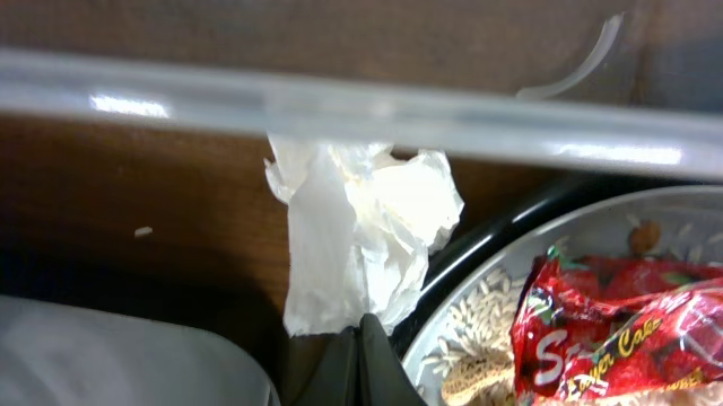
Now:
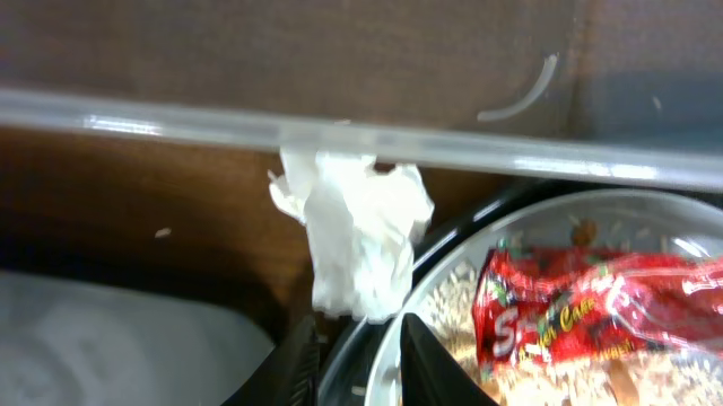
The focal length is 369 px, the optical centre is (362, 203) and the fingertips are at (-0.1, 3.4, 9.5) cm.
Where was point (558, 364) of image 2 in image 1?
[613, 396]
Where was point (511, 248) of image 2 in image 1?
[561, 257]
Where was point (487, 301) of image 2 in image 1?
[528, 320]
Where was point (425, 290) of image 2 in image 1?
[452, 302]
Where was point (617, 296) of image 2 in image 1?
[688, 314]
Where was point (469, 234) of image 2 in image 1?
[509, 239]
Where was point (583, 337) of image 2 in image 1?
[646, 365]
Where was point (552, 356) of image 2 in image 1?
[608, 388]
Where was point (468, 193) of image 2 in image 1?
[506, 190]
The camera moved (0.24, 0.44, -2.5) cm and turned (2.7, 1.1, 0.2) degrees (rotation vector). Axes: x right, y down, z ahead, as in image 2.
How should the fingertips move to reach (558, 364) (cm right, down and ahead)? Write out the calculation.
Same point in image 1: (613, 396)
Lens distortion: small
With the camera's turn undone = (613, 396) rotated by (-2.7, -1.1, -0.2) degrees = (610, 415)
Disparity in x = 610 − 558 = 52 px
Pixels from centre = 610 − 362 = 248 px
Depth = (focal length × move right − pixels from centre × move ahead) ÷ disparity = (369 × 0.24 − 248 × (-2.5)) ÷ 52 = (88.56 − (-620)) ÷ 52 = 708.56 ÷ 52 = 13.6 cm
Right of the camera = (x − centre x) × depth ÷ focal length = (558 − 362) × 13.6 ÷ 369 = 7.2 cm
Down from the camera = (y − centre y) × depth ÷ focal length = (364 − 203) × 13.6 ÷ 369 = 5.9 cm
Offset = (right, down, depth) − fingertips = (7.2, 5.9, 13.6) − (-0.1, 3.4, 9.5) = (7.3, 2.5, 4.1) cm
Between the fingers? no
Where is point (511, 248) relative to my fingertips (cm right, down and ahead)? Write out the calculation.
Same point in image 1: (561, 257)
Lens distortion: small
With the camera's turn undone = (561, 257) rotated by (-2.7, -1.1, -0.2) degrees = (554, 274)
Disparity in x = 554 − 511 = 43 px
Pixels from centre = 554 − 362 = 192 px
Depth = (focal length × move right − pixels from centre × move ahead) ÷ disparity = (369 × 0.24 − 192 × (-2.5)) ÷ 43 = (88.56 − (-480)) ÷ 43 = 568.56 ÷ 43 = 13.2 cm
Right of the camera = (x − centre x) × depth ÷ focal length = (511 − 362) × 13.2 ÷ 369 = 5.3 cm
Down from the camera = (y − centre y) × depth ÷ focal length = (248 − 203) × 13.2 ÷ 369 = 1.6 cm
Offset = (right, down, depth) − fingertips = (5.3, 1.6, 13.2) − (-0.1, 3.4, 9.5) = (5.4, -1.8, 3.7) cm
Between the fingers? no
